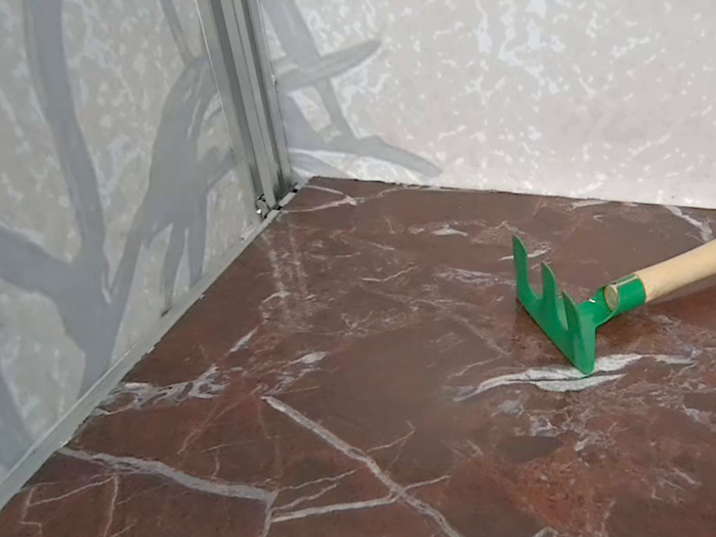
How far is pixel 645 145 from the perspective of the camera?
43.6 cm

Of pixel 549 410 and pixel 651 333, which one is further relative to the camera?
pixel 651 333

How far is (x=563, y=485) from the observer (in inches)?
9.36

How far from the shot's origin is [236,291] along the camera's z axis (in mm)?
390

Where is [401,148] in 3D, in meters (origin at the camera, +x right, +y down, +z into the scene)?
(0.040, -0.090, 0.511)

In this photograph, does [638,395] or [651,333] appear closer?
[638,395]

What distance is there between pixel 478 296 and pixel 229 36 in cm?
27.3

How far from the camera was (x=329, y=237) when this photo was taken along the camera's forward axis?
1.410 ft

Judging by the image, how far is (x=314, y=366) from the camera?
12.71 inches

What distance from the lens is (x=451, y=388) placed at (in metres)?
0.294

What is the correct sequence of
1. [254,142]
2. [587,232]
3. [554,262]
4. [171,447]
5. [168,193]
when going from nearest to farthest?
[171,447]
[554,262]
[587,232]
[168,193]
[254,142]

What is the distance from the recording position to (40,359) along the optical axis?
0.379 m

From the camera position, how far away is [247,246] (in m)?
0.448

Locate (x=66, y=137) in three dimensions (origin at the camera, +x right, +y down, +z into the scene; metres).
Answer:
(-0.158, -0.067, 0.391)

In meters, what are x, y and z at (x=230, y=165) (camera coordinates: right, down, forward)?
(-0.094, -0.074, 0.523)

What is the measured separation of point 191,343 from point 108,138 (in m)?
0.141

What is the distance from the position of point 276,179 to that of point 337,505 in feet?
1.096

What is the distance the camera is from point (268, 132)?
0.522m

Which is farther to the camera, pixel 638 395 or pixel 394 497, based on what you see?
pixel 638 395

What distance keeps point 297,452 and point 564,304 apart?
0.150m

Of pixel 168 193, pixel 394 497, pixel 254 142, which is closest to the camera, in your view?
pixel 394 497

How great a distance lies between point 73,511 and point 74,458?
0.030 meters
